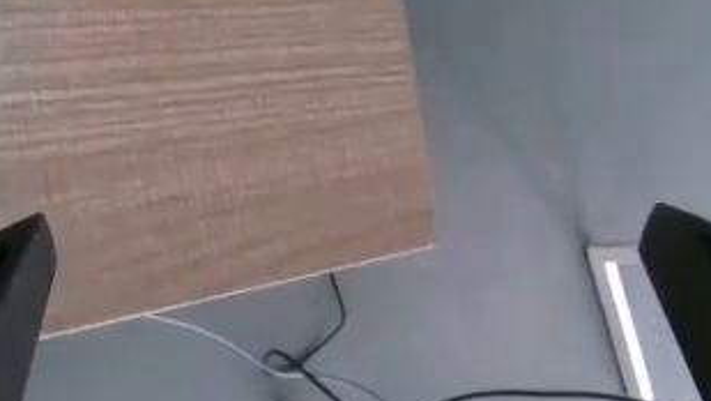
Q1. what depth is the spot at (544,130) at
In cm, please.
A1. 146.5

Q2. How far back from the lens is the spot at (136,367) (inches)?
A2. 38.5

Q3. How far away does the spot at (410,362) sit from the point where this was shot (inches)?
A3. 48.8

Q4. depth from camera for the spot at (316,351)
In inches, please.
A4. 44.9

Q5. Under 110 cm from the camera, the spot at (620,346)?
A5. nope

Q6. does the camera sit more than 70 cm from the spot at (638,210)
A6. yep

